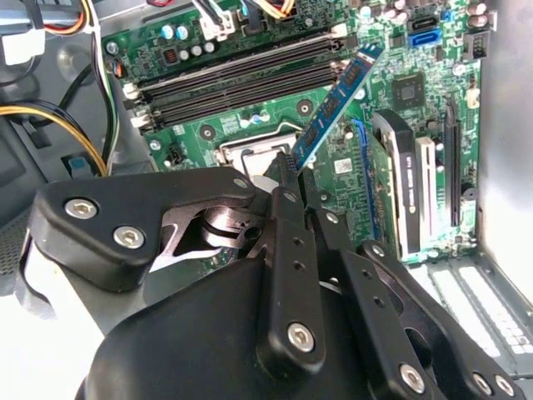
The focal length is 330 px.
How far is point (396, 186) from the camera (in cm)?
18.7
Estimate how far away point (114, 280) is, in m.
0.070
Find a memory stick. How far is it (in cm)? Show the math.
Position in the image: (358, 70)
Opposite edges: (295, 161), (376, 45)
Span in pixels = √((376 − 295)² + (161 − 45)²) = 141 px
Actual span ≈ 6.4 cm
Distance = focal length × actual span ÷ span in pixels = 330 × 6.4 ÷ 141 = 15.0 cm
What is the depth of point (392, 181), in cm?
18.4
